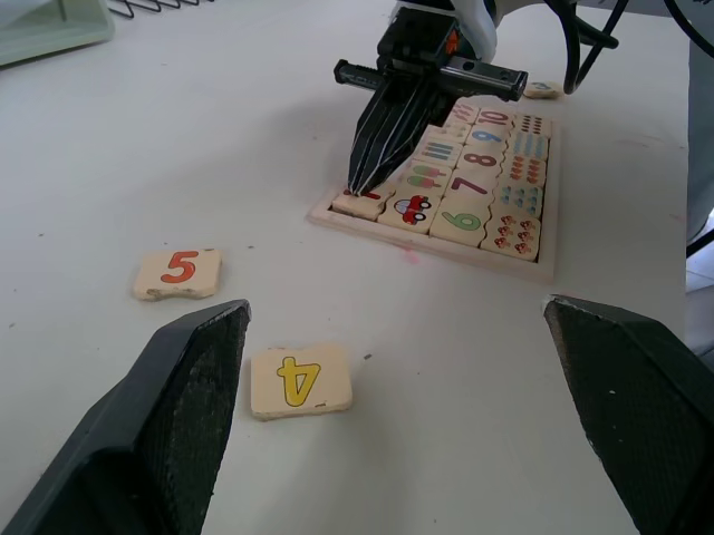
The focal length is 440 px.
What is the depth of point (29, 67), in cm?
37.6
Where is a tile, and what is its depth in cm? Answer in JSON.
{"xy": [293, 381], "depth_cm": 15.5}
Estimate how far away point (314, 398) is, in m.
0.151
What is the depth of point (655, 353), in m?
0.067
